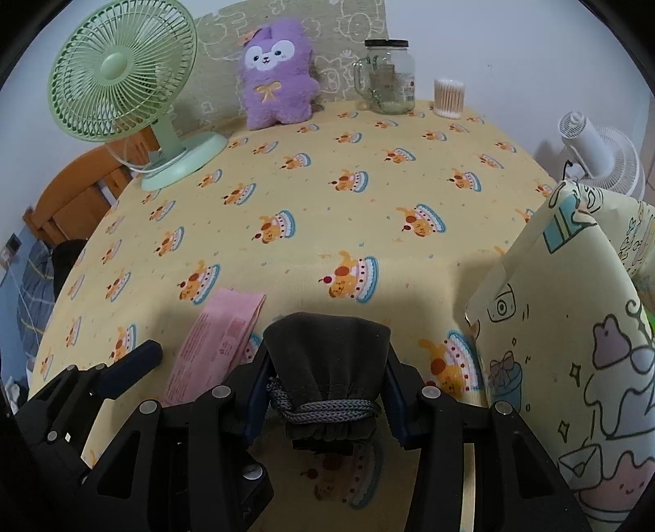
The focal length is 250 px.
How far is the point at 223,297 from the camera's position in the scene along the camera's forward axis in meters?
0.164

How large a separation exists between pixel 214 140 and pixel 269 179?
0.666 ft

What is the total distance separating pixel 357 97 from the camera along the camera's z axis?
0.417m

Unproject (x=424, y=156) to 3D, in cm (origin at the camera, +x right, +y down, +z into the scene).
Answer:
(11.2, -14.2, 24.7)

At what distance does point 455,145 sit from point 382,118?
138mm

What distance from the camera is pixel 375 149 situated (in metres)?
0.268

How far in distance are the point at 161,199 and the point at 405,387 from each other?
359 millimetres

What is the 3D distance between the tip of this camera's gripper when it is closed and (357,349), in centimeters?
3.8

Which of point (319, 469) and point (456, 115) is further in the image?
point (456, 115)

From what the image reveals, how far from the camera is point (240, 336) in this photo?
13.9 centimetres

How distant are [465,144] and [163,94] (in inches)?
15.99

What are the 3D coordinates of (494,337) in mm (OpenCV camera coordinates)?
(75, 25, 92)

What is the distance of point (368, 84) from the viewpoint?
0.330 metres

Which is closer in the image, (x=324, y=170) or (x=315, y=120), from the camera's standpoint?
(x=324, y=170)

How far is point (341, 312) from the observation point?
5.84 inches

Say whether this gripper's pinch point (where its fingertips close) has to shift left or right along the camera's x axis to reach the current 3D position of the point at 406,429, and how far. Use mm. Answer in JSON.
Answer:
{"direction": "right", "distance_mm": 24}

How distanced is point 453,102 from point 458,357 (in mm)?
426

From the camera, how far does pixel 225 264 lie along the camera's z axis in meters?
0.187

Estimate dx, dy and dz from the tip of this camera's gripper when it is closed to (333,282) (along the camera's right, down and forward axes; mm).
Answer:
(4, -35, 33)

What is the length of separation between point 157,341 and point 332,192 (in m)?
0.193

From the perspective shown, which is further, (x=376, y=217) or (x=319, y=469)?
(x=376, y=217)

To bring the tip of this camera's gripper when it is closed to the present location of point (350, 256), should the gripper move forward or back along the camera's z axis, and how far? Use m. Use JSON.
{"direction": "forward", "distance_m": 0.044}

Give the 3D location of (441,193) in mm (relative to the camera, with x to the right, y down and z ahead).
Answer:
(106, -79, 203)

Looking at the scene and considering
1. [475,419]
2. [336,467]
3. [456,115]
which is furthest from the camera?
[456,115]

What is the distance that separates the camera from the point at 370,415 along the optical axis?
8.2cm

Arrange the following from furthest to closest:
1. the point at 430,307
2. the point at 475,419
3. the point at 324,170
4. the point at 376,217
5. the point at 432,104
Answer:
1. the point at 432,104
2. the point at 324,170
3. the point at 376,217
4. the point at 430,307
5. the point at 475,419

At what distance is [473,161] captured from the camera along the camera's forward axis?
23.6 cm
